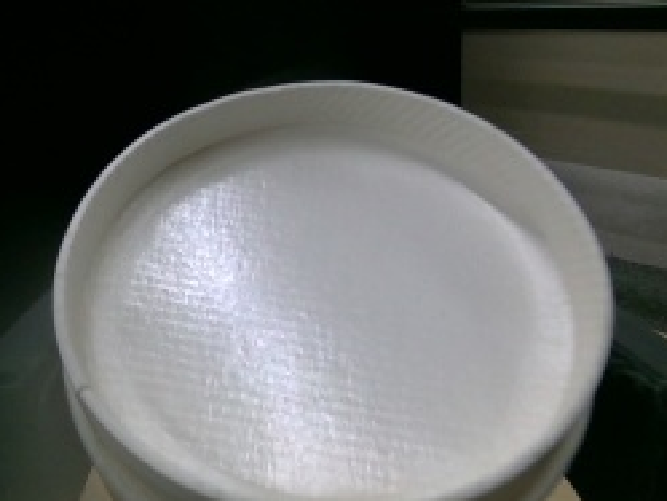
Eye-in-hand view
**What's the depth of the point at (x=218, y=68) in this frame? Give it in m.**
I'd say 1.12 metres.

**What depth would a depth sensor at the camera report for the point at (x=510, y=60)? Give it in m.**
Around 1.81 metres.

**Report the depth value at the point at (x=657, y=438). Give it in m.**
Somewhere near 0.07 metres.

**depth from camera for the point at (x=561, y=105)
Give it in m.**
I'd say 1.76 metres.

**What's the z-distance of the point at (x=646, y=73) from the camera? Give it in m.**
Approximately 1.57 metres.

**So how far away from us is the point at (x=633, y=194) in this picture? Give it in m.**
1.89 metres or so.

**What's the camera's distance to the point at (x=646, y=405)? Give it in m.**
It's about 0.07 metres away.

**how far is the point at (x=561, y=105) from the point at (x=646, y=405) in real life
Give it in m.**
1.84 metres

